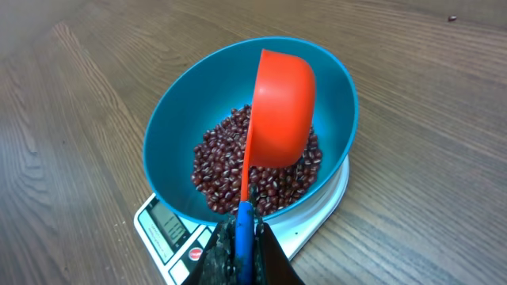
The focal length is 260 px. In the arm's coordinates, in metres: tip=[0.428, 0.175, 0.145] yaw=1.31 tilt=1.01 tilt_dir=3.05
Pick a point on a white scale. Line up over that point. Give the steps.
White scale: pixel (175, 237)
Where the gripper would land: (297, 274)
Offset right in the image ≈ -0.115 m
Offset up in the image ≈ 0.032 m
Image right, in the arm's axes = (cos(yaw), sin(yaw)) = (cos(1.31), sin(1.31)) = (0.258, 0.966)
Image up, in the arm's axes = (-sin(yaw), cos(yaw)) = (-0.966, 0.258)
Move = offset right × image right + offset up × image up = -0.115 × (0.258, 0.966) + 0.032 × (-0.966, 0.258) = (-0.061, -0.103) m
Goal = tip + move = (0.428, 0.175) + (-0.061, -0.103) = (0.367, 0.072) m
Distance to move = √((-0.061)² + (-0.103)²) = 0.120 m
Lined up already (within 0.02 m)? 0.120 ≥ 0.02, so no
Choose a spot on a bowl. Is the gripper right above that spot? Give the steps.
Bowl: pixel (211, 89)
Where the gripper would land: (297, 274)
Offset right in the image ≈ -0.065 m
Offset up in the image ≈ 0.162 m
Image right, in the arm's axes = (cos(yaw), sin(yaw)) = (cos(1.31), sin(1.31)) = (0.258, 0.966)
Image up, in the arm's axes = (-sin(yaw), cos(yaw)) = (-0.966, 0.258)
Move = offset right × image right + offset up × image up = -0.065 × (0.258, 0.966) + 0.162 × (-0.966, 0.258) = (-0.173, -0.021) m
Goal = tip + move = (0.428, 0.175) + (-0.173, -0.021) = (0.255, 0.154) m
Distance to move = √((-0.173)² + (-0.021)²) = 0.174 m
Lined up (within 0.02 m)? 0.174 ≥ 0.02, so no
